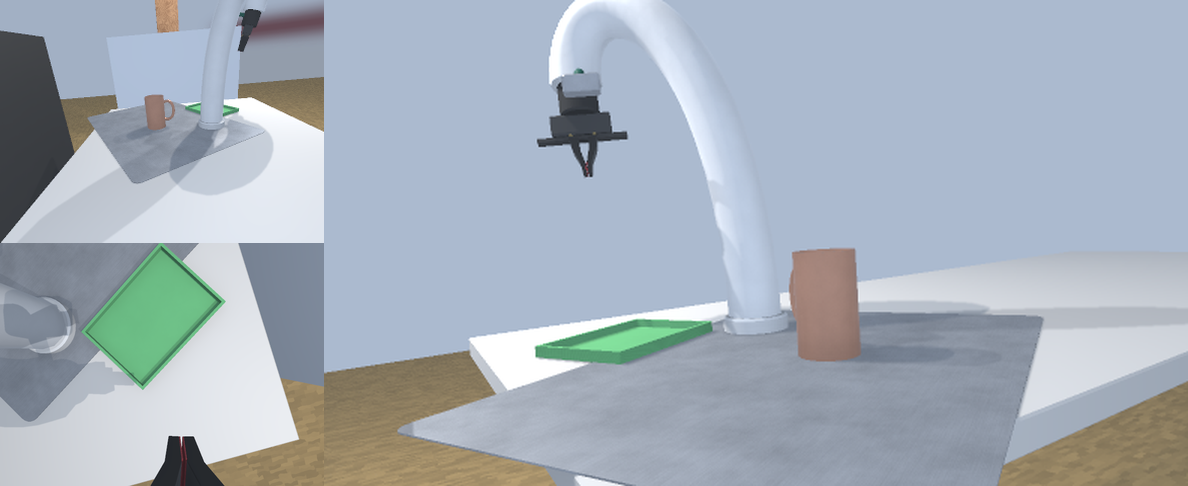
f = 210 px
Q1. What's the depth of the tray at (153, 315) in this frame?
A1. approx. 331 mm

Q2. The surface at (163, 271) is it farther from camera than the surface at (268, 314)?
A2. no

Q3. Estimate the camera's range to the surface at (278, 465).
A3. approx. 1027 mm

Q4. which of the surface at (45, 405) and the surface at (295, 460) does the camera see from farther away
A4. the surface at (295, 460)

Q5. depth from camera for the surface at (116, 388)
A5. approx. 344 mm

